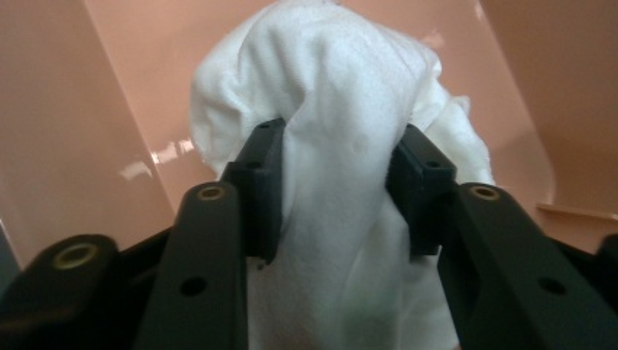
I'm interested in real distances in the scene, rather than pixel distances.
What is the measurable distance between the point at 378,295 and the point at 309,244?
24 millimetres

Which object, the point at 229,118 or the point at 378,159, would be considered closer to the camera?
the point at 378,159

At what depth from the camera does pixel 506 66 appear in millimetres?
150

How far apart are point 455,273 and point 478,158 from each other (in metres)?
0.05

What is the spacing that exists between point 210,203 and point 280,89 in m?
0.04

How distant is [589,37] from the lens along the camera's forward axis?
0.369 feet

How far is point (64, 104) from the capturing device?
10.8 cm

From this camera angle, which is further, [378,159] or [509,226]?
[378,159]

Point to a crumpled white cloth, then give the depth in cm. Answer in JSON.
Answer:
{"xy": [343, 146], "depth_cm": 8.6}

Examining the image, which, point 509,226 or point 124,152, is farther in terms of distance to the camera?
point 124,152

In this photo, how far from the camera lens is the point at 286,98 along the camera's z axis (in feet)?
0.32

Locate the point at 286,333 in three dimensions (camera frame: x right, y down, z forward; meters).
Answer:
(-0.006, 0.044, 0.088)

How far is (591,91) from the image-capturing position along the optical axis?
0.12 meters

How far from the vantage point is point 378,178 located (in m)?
0.09

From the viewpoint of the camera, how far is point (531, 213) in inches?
5.91

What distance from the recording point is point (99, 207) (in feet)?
0.35

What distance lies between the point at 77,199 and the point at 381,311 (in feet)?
0.32

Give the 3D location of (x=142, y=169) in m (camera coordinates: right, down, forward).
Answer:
(-0.071, -0.002, 0.136)
